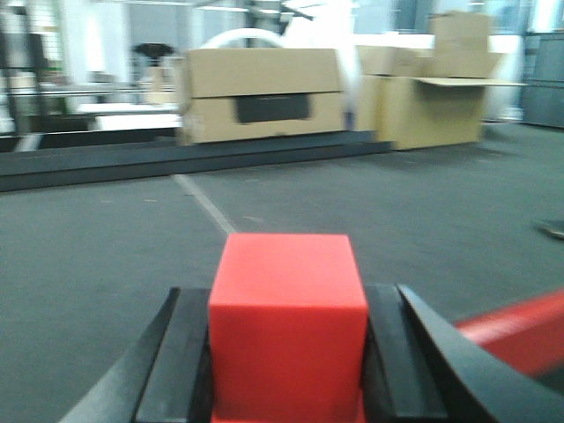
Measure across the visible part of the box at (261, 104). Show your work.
True size ≈ 26.2 cm
Edges: (259, 49), (263, 137)
Apparent size = √((263 - 259)² + (137 - 49)²) = 88 px
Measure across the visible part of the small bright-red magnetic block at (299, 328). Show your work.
True size ≈ 3.6 cm
Edges: (210, 328), (365, 328)
Apparent size = 365 - 210 = 155 px
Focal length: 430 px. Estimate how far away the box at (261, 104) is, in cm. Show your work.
Depth = focal length · true size / apparent size = 430 · 26.2 / 88 = 128.0 cm
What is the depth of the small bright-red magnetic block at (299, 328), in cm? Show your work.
Depth = focal length · true size / apparent size = 430 · 3.6 / 155 = 10.0 cm
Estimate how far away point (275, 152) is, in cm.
133.7
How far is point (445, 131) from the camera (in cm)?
157.9
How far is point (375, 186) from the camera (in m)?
1.14
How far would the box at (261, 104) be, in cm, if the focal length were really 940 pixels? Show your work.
Depth = focal length · true size / apparent size = 940 · 26.2 / 88 = 279.9 cm
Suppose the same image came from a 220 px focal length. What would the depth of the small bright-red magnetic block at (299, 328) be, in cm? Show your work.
Depth = focal length · true size / apparent size = 220 · 3.6 / 155 = 5.1 cm
